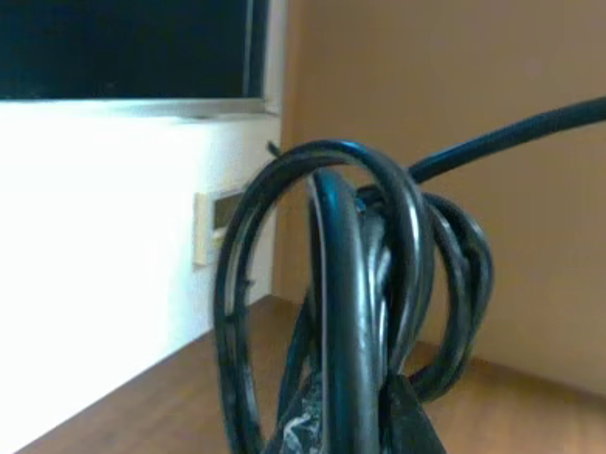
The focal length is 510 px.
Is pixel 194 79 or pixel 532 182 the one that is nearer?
pixel 532 182

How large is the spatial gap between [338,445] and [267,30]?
97.3cm

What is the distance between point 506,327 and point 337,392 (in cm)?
85.5

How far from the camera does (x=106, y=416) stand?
699mm

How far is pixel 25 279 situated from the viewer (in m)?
0.596

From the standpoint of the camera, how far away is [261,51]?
0.963 metres

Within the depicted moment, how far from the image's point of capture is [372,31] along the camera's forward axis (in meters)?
0.847

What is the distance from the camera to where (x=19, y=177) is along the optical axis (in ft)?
1.853

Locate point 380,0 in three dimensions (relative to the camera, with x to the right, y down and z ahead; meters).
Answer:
(0.130, -0.378, 0.827)

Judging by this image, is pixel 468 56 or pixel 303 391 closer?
pixel 303 391

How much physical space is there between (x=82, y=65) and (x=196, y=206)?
0.257m

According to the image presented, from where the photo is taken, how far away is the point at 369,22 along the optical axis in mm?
846

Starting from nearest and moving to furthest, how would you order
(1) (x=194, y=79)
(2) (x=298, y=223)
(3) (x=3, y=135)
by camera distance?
1. (3) (x=3, y=135)
2. (1) (x=194, y=79)
3. (2) (x=298, y=223)

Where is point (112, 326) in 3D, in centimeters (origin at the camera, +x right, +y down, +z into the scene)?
(-25.5, 13.5, 72.0)

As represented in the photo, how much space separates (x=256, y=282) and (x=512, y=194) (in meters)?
0.524

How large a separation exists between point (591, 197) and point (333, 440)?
0.791 metres

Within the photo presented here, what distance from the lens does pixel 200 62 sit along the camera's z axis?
0.829 m

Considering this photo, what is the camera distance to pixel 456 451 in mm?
649

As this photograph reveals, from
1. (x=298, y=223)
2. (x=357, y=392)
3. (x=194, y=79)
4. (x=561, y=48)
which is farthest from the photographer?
(x=298, y=223)

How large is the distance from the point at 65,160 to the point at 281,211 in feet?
1.577

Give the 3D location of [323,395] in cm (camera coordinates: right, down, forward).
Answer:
(0.3, 2.7, 8.0)

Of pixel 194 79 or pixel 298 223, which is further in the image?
pixel 298 223

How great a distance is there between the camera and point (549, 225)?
77.0 centimetres
